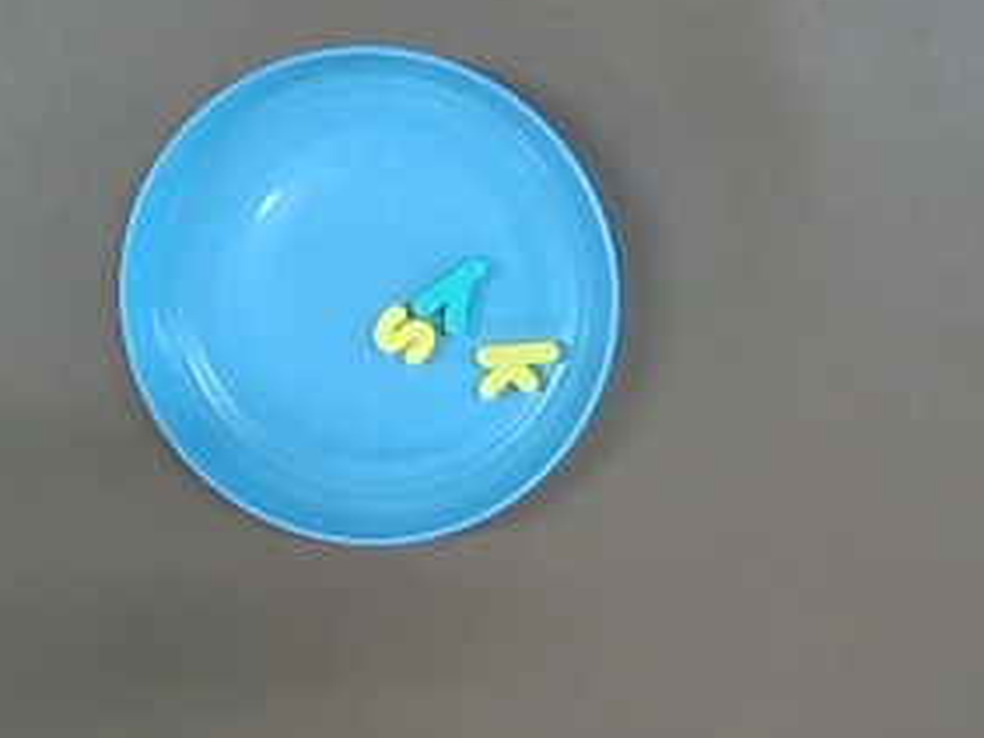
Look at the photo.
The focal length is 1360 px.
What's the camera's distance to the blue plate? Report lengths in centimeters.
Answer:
54.6 centimeters
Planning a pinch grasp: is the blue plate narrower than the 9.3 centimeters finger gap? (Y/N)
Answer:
N
